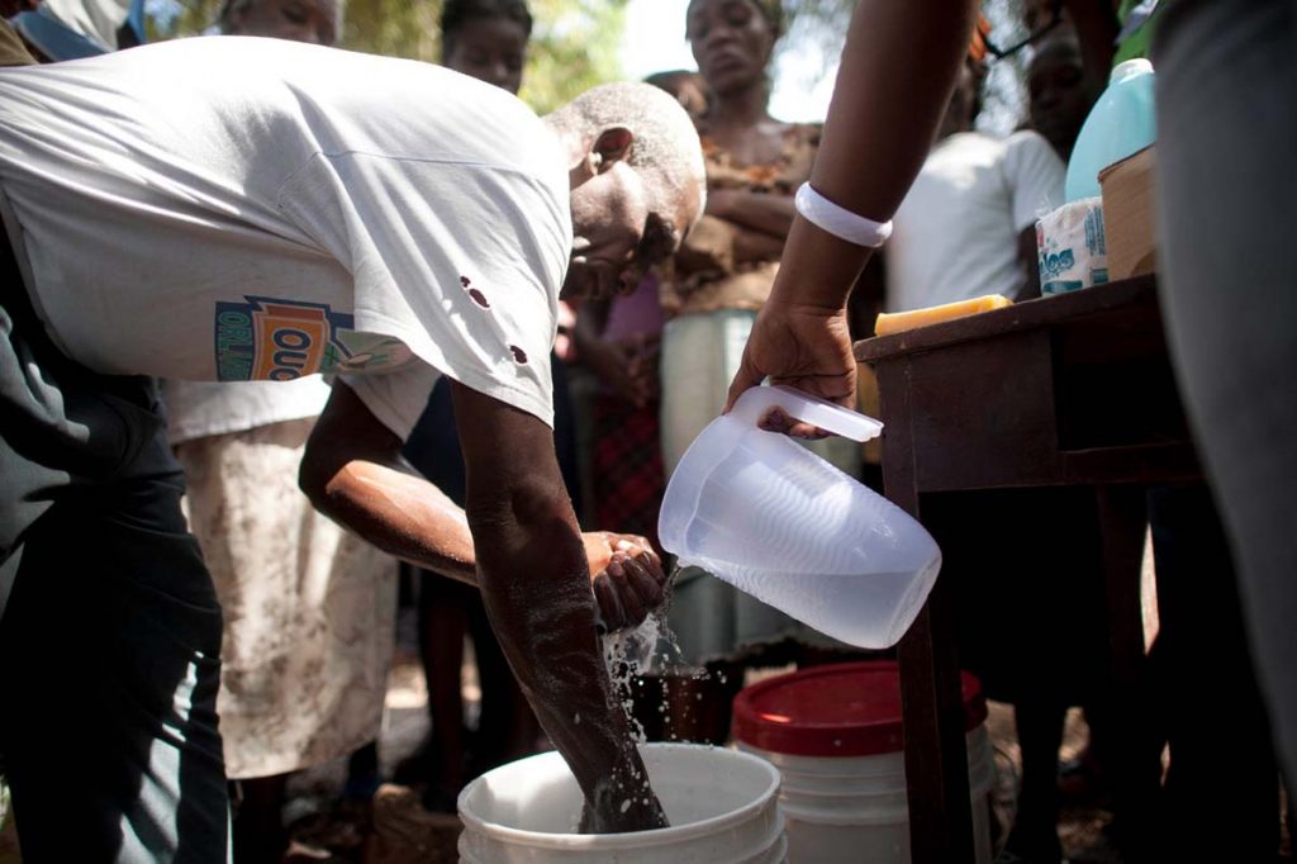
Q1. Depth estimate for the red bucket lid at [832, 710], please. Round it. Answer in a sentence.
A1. The red bucket lid at [832, 710] lies at roughly 179 centimetres from the camera.

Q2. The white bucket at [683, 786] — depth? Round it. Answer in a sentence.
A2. Seen from the camera, the white bucket at [683, 786] lies at a depth of 161 centimetres.

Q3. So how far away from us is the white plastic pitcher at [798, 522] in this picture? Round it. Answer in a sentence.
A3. In this image, the depth of the white plastic pitcher at [798, 522] is roughly 134 centimetres.

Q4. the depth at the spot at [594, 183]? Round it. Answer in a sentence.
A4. From where the picture was taken, the spot at [594, 183] is about 172 centimetres away.

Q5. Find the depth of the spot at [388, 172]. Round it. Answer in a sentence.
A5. The spot at [388, 172] is at a depth of 132 centimetres.

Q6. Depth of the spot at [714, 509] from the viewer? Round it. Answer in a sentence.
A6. The spot at [714, 509] is at a depth of 139 centimetres.

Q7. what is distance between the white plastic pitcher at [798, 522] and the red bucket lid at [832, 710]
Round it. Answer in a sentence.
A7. The Euclidean distance from the white plastic pitcher at [798, 522] to the red bucket lid at [832, 710] measures 52 centimetres.

